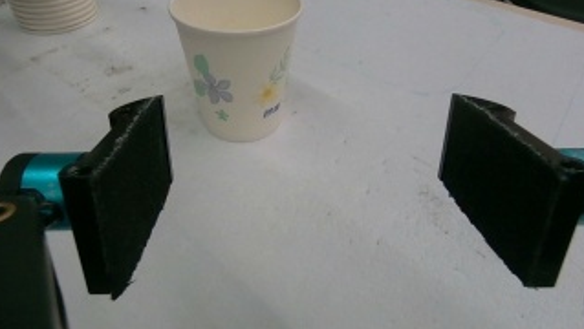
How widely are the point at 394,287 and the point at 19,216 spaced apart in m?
0.160

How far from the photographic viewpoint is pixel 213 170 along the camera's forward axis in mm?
233

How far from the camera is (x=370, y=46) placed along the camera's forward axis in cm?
34.3

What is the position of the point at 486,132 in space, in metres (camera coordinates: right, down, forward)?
(0.044, -0.007, 0.093)

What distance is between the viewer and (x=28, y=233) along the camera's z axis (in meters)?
0.062

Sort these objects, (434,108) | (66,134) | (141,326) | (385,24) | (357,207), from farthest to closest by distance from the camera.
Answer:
1. (385,24)
2. (434,108)
3. (66,134)
4. (357,207)
5. (141,326)

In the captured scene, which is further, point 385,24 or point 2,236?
point 385,24

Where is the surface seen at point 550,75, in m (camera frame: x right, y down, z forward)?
(0.204, -0.071, 0.319)

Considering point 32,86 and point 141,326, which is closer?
point 141,326

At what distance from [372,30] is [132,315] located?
1.007 feet

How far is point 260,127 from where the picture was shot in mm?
247

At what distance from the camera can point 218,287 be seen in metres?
0.182

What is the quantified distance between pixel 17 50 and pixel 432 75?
34.5 cm

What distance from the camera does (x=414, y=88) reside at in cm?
30.0

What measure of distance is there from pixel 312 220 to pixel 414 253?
53mm

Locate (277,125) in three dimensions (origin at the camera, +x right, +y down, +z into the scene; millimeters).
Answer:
(-10, -26, 259)

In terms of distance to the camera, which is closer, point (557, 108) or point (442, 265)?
point (442, 265)

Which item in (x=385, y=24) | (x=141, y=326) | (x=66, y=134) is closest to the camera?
(x=141, y=326)

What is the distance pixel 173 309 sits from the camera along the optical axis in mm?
174

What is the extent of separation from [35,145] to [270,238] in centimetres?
16.3

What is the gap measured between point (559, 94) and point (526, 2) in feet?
2.719

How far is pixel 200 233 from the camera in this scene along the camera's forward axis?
202mm

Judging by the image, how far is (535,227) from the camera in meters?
0.079
